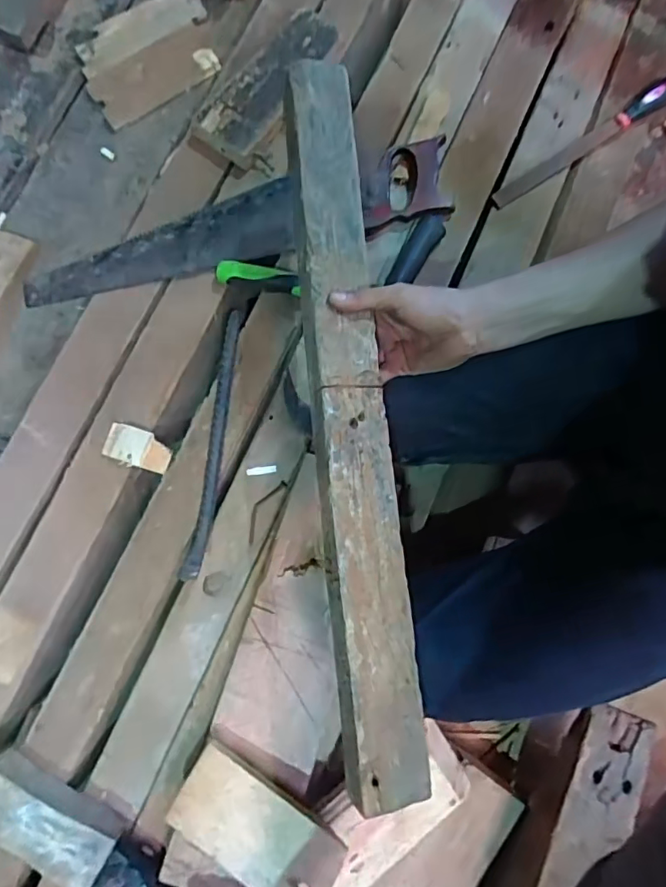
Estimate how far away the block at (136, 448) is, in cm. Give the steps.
Edges: (106, 437), (171, 461)
Physical size ≈ 8.4 cm
Size in the image = √((171 - 106)² + (461 - 437)²) = 69 px
Focal length ≈ 540 px
Distance from the camera = focal length × physical size / size in the image = 540 × 8.4 / 69 = 65.7 cm
